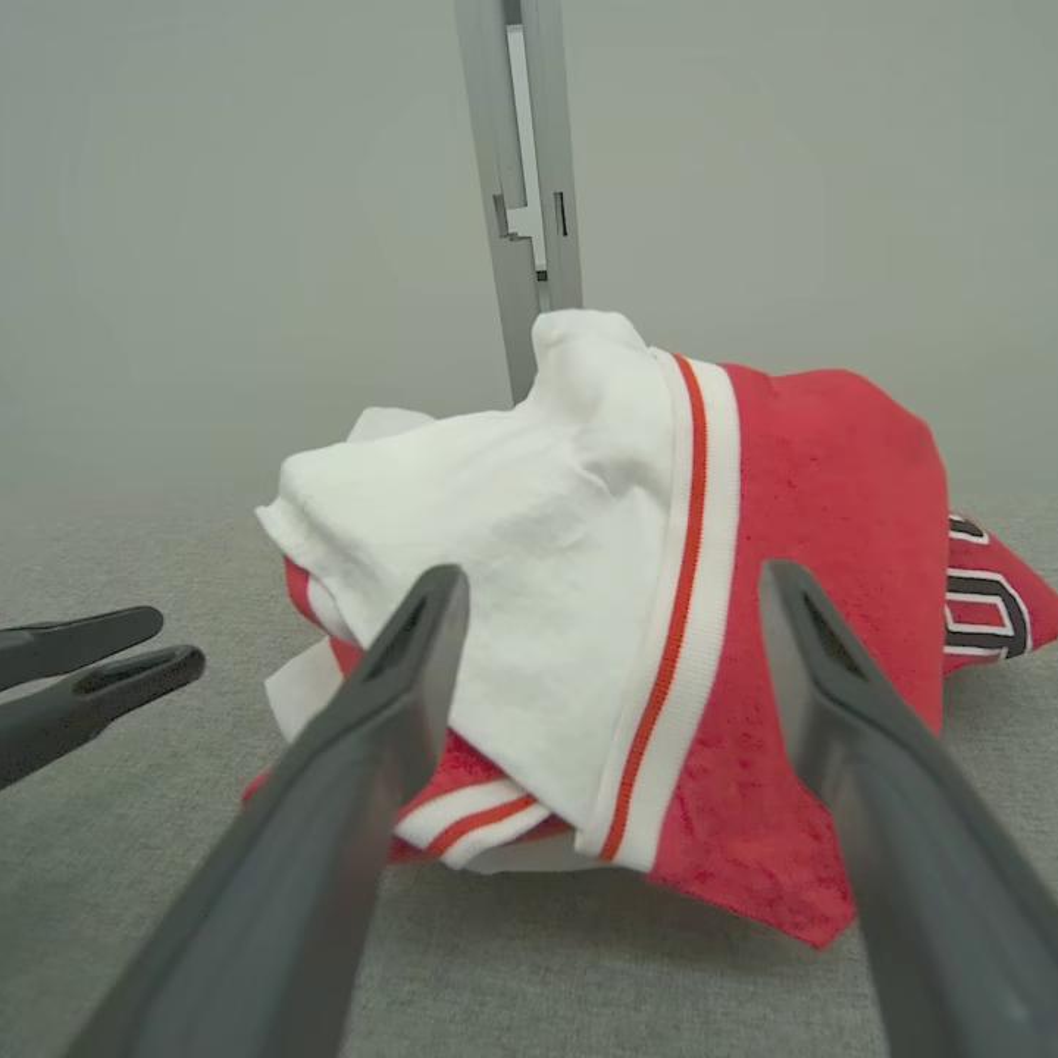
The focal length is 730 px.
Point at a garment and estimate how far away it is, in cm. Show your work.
Position in the image: (660, 587)
Opposite edges: (600, 866), (709, 364)
Size in pixels = √((709 - 600)² + (866 - 364)²) = 514 px
Real size ≈ 12.4 cm
Depth = focal length × real size / size in pixels = 730 × 12.4 / 514 = 17.6 cm
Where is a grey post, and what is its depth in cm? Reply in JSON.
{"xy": [520, 177], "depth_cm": 60.7}
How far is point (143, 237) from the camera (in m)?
0.69
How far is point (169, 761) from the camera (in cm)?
24.6
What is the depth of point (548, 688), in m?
0.16
